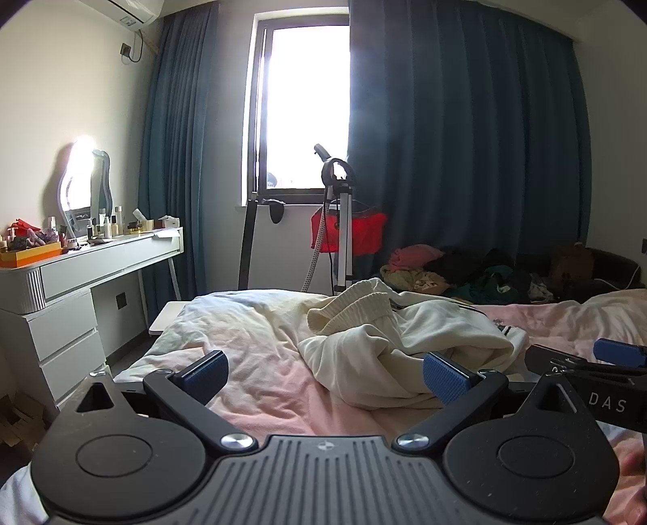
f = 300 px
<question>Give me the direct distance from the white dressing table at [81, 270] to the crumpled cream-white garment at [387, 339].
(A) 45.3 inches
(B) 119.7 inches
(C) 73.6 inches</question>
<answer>(A)</answer>
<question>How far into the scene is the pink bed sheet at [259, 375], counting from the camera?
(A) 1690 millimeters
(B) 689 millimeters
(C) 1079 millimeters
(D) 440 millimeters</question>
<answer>(D)</answer>
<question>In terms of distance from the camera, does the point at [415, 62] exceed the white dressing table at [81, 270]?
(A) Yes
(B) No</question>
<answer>(A)</answer>
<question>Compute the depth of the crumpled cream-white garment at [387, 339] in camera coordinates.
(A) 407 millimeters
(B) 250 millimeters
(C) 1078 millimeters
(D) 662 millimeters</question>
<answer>(A)</answer>
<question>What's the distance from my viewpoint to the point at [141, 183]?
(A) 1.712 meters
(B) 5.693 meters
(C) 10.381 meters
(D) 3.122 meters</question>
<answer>(A)</answer>
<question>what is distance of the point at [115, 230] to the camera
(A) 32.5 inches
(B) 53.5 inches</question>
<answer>(B)</answer>
